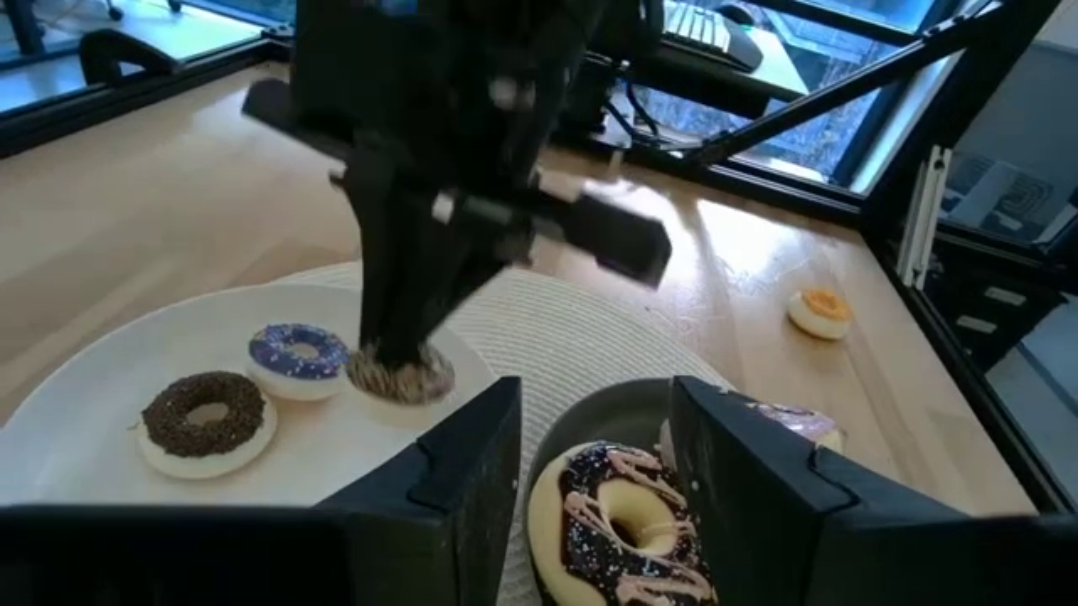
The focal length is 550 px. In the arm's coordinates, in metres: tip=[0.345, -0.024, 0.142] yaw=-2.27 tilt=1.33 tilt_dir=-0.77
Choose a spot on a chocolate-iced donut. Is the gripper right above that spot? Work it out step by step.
Chocolate-iced donut: pixel (627, 504)
Going straight down, the gripper lands: below the image
Error right in the image ≈ 0.052 m
Error up in the image ≈ 0.058 m
Image right, in the arm's axes = (cos(yaw), sin(yaw)) = (cos(-2.27), sin(-2.27)) = (-0.644, -0.765)
Image up, in the arm's axes = (-sin(yaw), cos(yaw)) = (0.765, -0.644)
Move = error right × image right + error up × image up = 0.052 × (-0.644, -0.765) + 0.058 × (0.765, -0.644) = (0.011, -0.077) m
Target = tip + move = (0.345, -0.024) + (0.011, -0.077) = (0.356, -0.101) m
Distance to move = √(0.011² + (-0.077)²) = 0.078 m
Lined up (within 0.02 m)? 0.078 ≥ 0.02, so no
